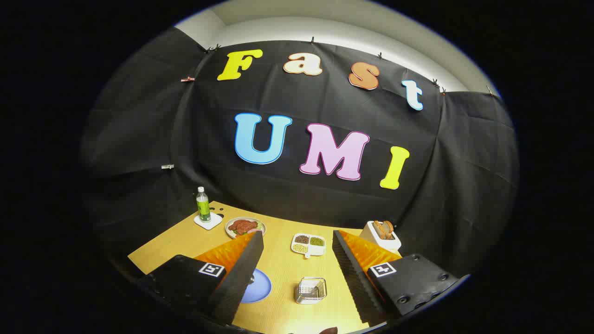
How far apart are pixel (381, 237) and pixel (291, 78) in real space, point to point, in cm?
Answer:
103.5 centimeters
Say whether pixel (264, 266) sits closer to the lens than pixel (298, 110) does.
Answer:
yes
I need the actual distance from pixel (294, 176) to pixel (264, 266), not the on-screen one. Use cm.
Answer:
56.8 centimeters
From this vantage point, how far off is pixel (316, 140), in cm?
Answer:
81.3 centimeters
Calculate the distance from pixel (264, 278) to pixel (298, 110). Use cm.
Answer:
90.9 centimeters
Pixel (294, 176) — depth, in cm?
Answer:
86.8 centimeters
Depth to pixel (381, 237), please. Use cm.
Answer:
47.6 centimeters
